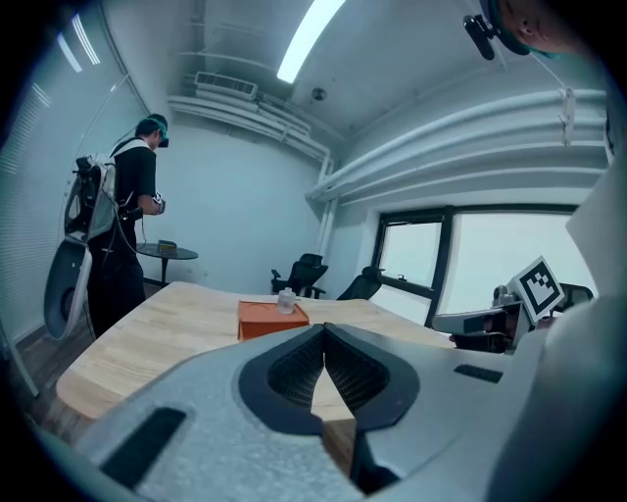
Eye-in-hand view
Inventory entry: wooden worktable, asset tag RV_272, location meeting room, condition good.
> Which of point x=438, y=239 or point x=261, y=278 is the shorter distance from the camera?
point x=438, y=239
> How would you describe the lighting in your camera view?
Bright, with a cool bluish tint
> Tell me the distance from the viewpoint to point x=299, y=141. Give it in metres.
about 2.09 m
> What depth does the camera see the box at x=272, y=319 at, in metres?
about 0.46 m
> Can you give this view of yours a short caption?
Gripper facing a wooden table in an office
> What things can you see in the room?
I can see a wooden table with an orange box and a small clear container, people wearing headgear, office chairs, a small round table, pipes and windows.
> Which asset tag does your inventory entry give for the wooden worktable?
The asset tag for the wooden worktable is RV_272.
